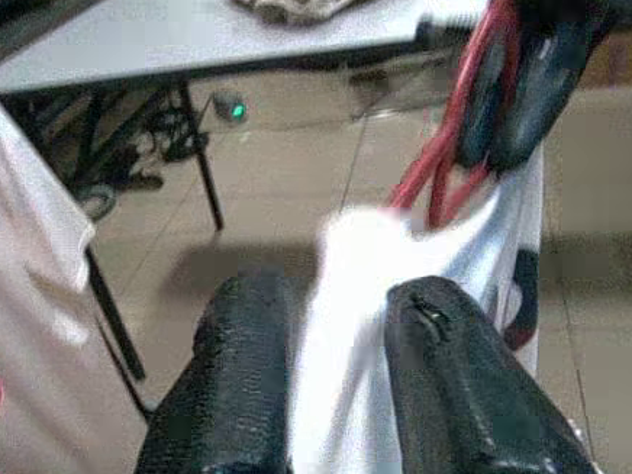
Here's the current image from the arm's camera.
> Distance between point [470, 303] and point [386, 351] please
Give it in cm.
1.4 cm
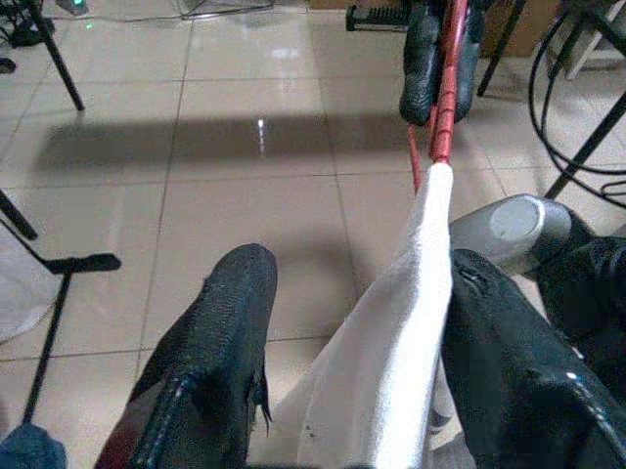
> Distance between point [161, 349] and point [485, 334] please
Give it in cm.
5.5 cm
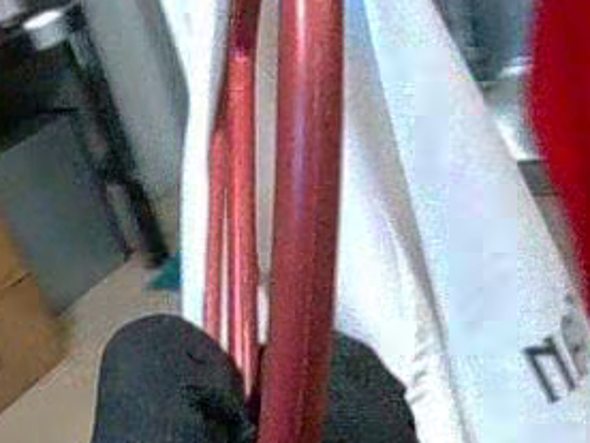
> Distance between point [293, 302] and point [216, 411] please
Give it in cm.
1.5 cm
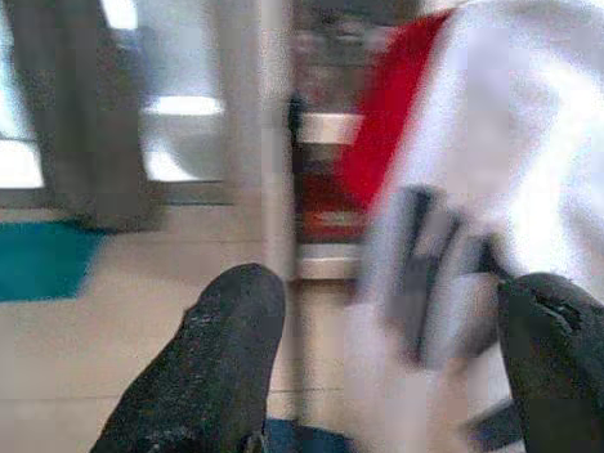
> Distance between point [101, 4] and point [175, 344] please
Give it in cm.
124.2 cm
